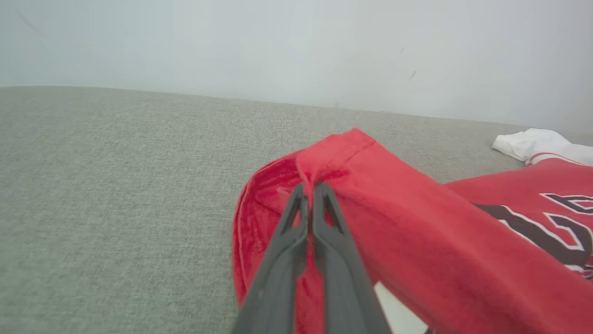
lens-to-point <108, 99> distance (centimeters) ... 29
point <29, 156> camera distance (centimeters) ... 19
viewer distance to point <143, 61> (centimeters) ... 46
point <412, 74>/point <245, 122> farther from lens ... point <412, 74>
point <460, 56> camera range (centimeters) ... 47
depth to point <341, 21> (centimeters) ... 44
